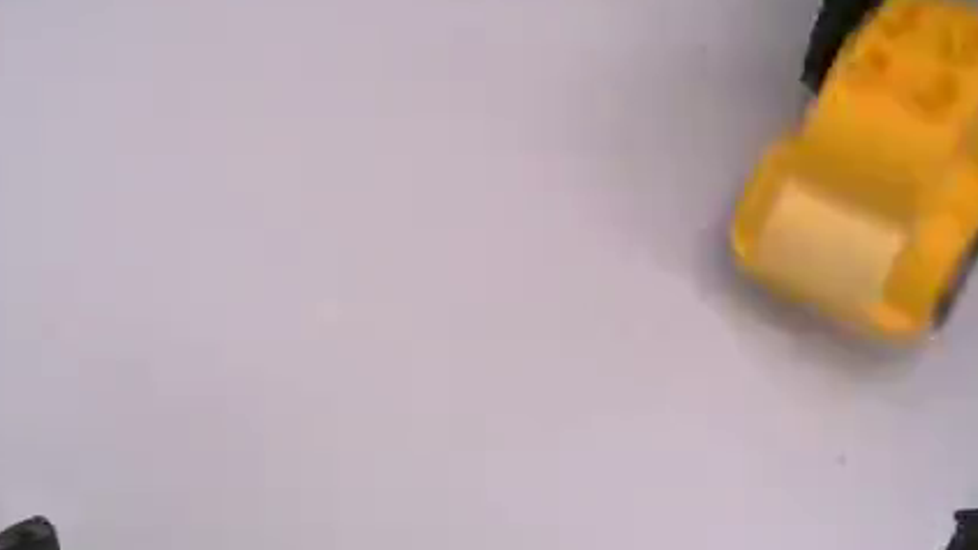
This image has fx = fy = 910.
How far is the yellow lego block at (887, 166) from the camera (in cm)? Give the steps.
Real size ≈ 8.3 cm
Edges: (817, 307), (968, 5)
Apparent size = √((968 − 817)² + (307 − 5)²) = 338 px
Depth = focal length × real size ÷ apparent size = 910 × 8.3 ÷ 338 = 22.3 cm
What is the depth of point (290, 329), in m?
0.258
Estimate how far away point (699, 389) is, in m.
0.244
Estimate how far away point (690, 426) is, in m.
0.239
